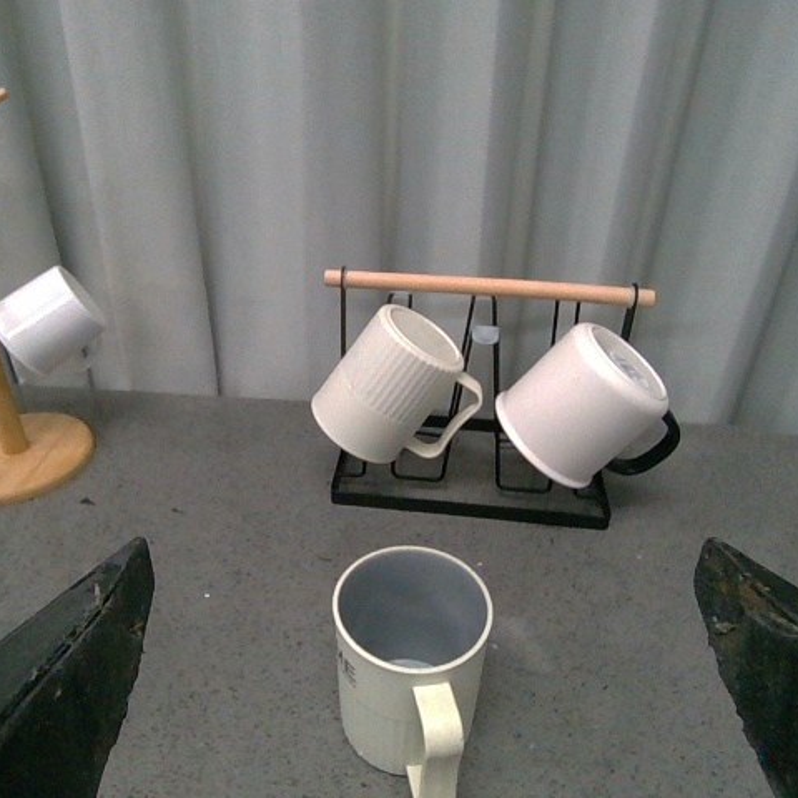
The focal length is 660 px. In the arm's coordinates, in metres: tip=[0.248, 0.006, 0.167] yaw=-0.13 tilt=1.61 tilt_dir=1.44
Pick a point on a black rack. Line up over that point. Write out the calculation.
Black rack: at (467, 504)
Going straight down, the gripper lands: below the picture
Gap right in the picture ≈ 0.074 m
Gap up in the picture ≈ 0.353 m
Picture right, in the arm's axes = (cos(yaw), sin(yaw)) = (cos(-0.13), sin(-0.13)) = (0.992, -0.130)
Picture up, in the arm's axes = (-sin(yaw), cos(yaw)) = (0.130, 0.992)
Move = gap right × picture right + gap up × picture up = 0.074 × (0.992, -0.130) + 0.353 × (0.130, 0.992) = (0.119, 0.341) m
Target = tip + move = (0.248, 0.006) + (0.119, 0.341) = (0.367, 0.347) m
Length of the move = √(0.119² + 0.341²) = 0.361 m
Already lined up (within 0.02 m)? 0.361 ≥ 0.02, so no
